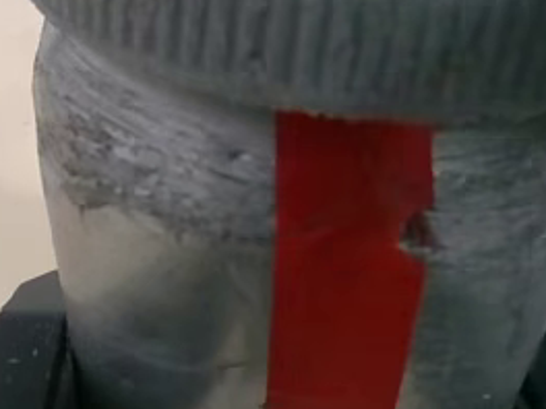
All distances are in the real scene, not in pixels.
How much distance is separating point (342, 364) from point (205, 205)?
15 millimetres

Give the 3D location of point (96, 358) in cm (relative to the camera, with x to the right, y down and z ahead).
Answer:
(-1.5, 1.3, 6.6)

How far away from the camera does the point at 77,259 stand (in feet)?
0.205

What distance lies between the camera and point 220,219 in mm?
55

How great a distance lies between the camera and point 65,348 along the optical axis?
0.071 metres

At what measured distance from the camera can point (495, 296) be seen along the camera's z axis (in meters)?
0.059

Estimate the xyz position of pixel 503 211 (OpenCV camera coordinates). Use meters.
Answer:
(0.016, 0.001, 0.057)

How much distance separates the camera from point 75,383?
72 millimetres

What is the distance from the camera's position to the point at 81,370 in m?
0.070

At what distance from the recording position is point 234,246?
55 millimetres

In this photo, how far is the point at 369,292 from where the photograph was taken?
56 millimetres

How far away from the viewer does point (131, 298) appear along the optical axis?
0.196 ft

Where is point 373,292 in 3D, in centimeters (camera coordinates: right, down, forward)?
(0.7, 0.6, 5.6)
